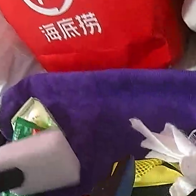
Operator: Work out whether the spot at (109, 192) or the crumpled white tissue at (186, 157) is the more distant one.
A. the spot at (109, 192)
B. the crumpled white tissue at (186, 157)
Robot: B. the crumpled white tissue at (186, 157)
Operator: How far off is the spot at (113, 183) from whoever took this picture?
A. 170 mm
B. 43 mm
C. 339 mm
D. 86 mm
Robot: D. 86 mm
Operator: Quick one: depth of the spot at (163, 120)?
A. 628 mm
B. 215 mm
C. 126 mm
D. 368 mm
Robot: B. 215 mm
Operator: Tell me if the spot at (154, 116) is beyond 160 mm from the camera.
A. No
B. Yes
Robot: B. Yes
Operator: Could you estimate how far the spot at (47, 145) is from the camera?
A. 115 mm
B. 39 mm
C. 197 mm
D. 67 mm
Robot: C. 197 mm
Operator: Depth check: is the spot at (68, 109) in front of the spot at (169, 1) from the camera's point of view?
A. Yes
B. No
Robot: B. No
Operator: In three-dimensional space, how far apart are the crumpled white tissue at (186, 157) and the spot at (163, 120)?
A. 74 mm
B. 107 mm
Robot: A. 74 mm
